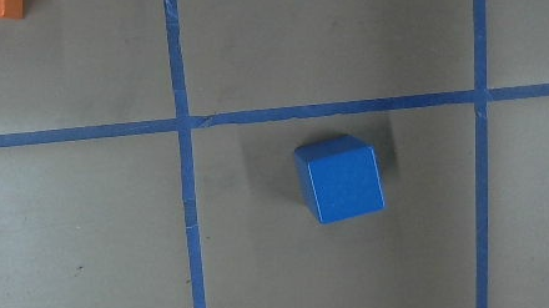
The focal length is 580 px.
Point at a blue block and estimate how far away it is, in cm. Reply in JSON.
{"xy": [337, 168], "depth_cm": 41.3}
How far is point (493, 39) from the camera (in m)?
0.45
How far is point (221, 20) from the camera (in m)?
0.44
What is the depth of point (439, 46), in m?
0.45
